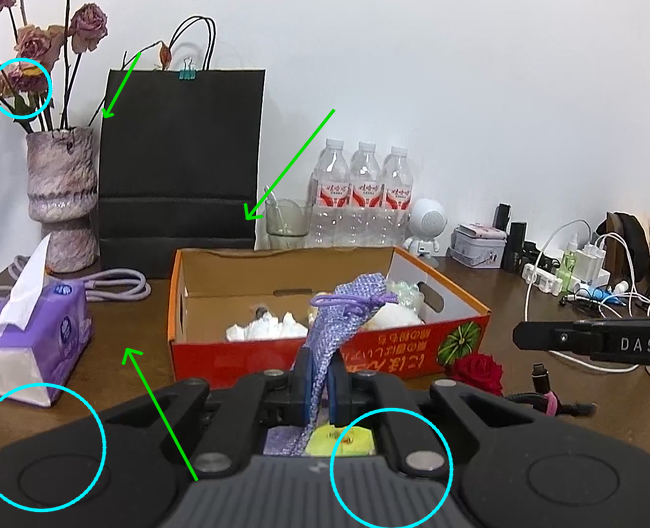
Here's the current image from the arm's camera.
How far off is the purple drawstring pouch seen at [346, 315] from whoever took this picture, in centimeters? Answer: Approx. 13.7cm
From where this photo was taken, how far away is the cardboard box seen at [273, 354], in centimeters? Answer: Approx. 28.8cm
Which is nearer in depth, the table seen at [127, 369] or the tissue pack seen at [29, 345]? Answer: The tissue pack
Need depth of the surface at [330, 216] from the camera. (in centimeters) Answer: Approx. 64.5cm
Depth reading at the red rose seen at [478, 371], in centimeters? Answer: Approx. 33.5cm
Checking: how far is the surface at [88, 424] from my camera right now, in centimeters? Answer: Approx. 6.1cm
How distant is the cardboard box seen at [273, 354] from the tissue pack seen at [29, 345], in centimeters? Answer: Approx. 21.1cm
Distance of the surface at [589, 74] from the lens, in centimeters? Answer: Approx. 71.0cm
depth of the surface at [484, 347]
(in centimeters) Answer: Approx. 43.4cm
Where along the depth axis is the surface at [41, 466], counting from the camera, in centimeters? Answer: Approx. 4.4cm
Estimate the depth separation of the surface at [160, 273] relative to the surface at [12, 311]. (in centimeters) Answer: Approx. 30.0cm
